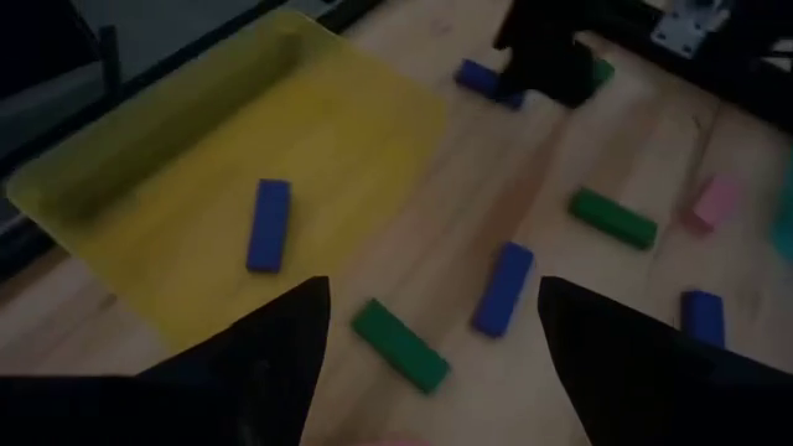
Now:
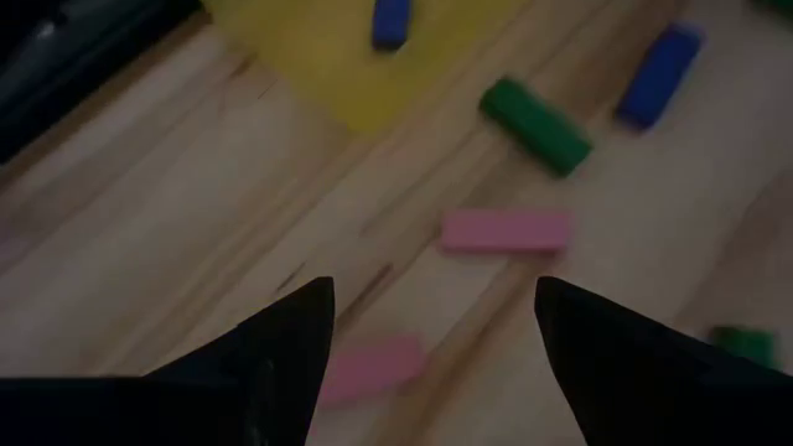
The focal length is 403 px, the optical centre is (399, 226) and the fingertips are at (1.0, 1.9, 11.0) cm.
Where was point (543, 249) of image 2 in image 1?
out of view
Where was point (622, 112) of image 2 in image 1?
[476, 324]
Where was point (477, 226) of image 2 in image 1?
out of view
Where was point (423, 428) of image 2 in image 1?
out of view
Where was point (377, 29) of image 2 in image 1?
[250, 257]
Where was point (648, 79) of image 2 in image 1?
[495, 295]
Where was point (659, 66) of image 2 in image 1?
[503, 281]
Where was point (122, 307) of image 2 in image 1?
out of view
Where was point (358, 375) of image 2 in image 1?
out of view
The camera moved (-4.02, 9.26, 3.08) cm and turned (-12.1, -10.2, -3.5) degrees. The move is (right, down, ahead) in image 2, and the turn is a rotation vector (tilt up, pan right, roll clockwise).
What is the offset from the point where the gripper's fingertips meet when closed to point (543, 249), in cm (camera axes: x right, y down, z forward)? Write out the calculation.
In image 1: out of view, so can't triangulate
Depth ≈ 24.9 cm
Right of the camera = (x − centre x) × depth ÷ focal length = (543 − 399) × 24.9 ÷ 403 = 8.9 cm
Down from the camera = (y − centre y) × depth ÷ focal length = (249 − 226) × 24.9 ÷ 403 = 1.4 cm
From the fingertips = (right, down, depth) − fingertips = (8.9, 1.4, 24.9) − (1.0, 1.9, 11.0) = (7.9, -0.5, 13.9) cm
Between the fingers? no
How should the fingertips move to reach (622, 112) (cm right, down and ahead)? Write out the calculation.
In image 1: (476, 324)
Lens distortion: small
Corrected for the turn = (476, 324) rotated by (12.1, 10.2, 3.5) degrees = (547, 246)
Disparity in y = 246 − 112 = 134 px
Pixels from centre = 246 − 226 = 20 px
Depth = (focal length × move down − pixels from centre × move ahead) ÷ disparity = (403 × 9.26 − 20 × 3.08) ÷ 134 = (3731.78 − 61.6) ÷ 134 = 3670.18 ÷ 134 = 27.4 cm
Right of the camera ≈ 15.4 cm
Down from the camera ≈ -7.9 cm
From the fingertips = (right, down, depth) − fingertips = (15.4, -7.9, 27.4) − (1.0, 1.9, 11.0) = (14.4, -9.8, 16.4) cm
Between the fingers? no
